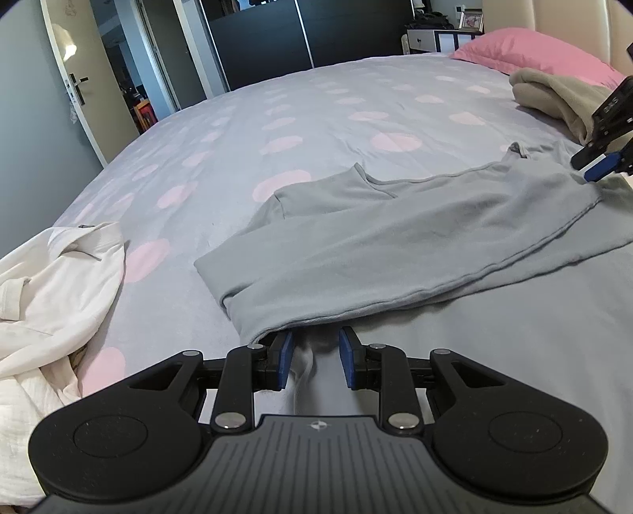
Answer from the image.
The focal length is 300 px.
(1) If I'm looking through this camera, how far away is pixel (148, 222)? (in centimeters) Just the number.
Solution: 36.6
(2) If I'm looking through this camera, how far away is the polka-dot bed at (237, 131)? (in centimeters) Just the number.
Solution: 60.5
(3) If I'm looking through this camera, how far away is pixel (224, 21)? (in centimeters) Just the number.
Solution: 163.4
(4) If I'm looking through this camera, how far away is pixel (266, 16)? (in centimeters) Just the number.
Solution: 164.2
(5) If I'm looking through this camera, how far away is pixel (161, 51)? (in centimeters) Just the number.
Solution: 246.8
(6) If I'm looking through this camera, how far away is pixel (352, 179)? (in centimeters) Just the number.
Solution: 29.4
